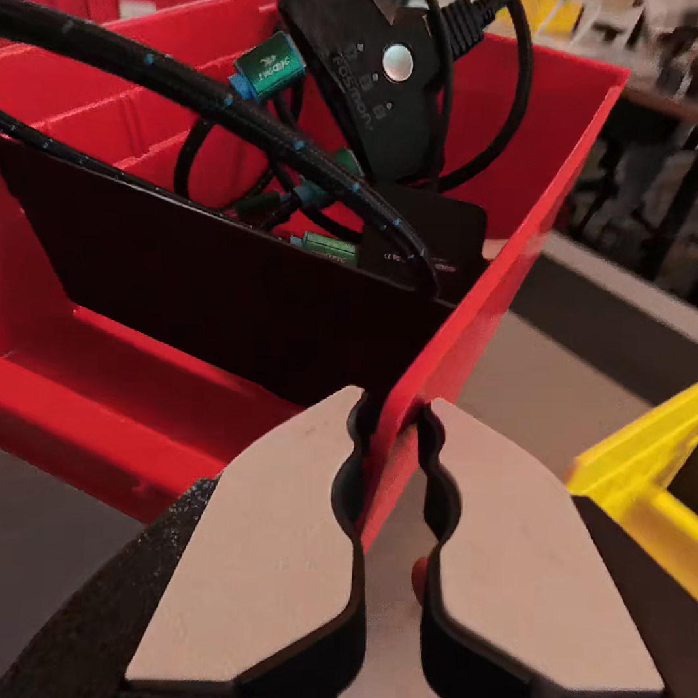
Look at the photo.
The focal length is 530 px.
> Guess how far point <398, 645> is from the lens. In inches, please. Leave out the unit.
8.9
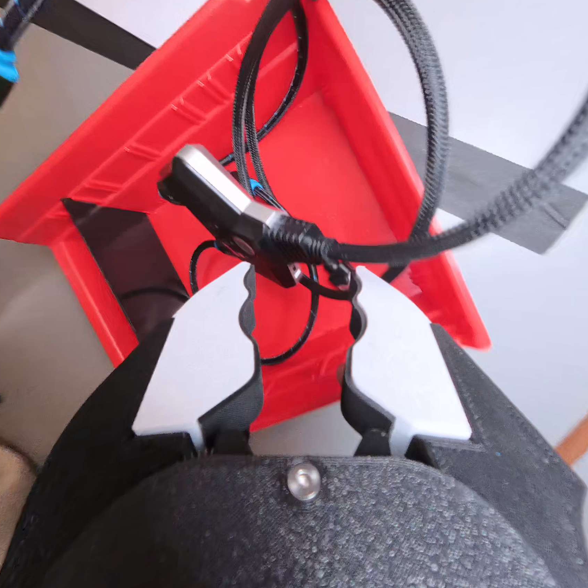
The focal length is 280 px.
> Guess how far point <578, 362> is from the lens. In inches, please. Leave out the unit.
7.9
